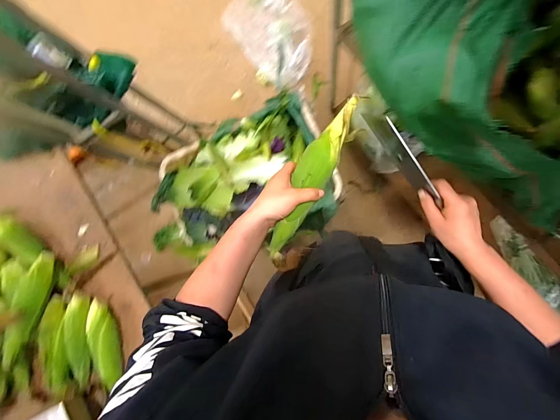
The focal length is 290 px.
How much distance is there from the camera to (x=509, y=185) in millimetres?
596

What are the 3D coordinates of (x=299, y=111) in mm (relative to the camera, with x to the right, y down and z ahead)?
(81, -391, 1143)

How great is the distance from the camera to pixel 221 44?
1564 mm

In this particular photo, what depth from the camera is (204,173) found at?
3.953 feet

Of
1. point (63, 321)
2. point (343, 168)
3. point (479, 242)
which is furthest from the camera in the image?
point (343, 168)

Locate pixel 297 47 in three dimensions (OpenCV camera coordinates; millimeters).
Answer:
(89, -794, 1408)

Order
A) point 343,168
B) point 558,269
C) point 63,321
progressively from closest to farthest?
point 558,269
point 63,321
point 343,168

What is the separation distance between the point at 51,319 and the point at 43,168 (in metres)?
0.401

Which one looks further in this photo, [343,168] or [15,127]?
[343,168]

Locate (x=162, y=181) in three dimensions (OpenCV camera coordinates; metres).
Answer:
(-0.471, -0.118, 1.204)

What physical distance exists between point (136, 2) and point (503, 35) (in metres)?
1.789

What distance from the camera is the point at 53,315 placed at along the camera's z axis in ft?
2.466

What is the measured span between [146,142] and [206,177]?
0.346 m

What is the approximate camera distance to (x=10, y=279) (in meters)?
0.786

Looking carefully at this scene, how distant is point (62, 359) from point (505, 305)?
0.968m

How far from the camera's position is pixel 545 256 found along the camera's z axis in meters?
0.663

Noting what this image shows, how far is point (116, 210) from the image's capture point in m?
1.561

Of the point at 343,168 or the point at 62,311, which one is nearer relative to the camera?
the point at 62,311

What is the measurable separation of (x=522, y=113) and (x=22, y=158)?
1235mm

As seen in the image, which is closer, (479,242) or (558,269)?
(479,242)

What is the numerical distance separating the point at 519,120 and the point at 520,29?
19.0 cm

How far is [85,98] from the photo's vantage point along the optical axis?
80.6cm

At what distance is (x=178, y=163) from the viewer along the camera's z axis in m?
1.250
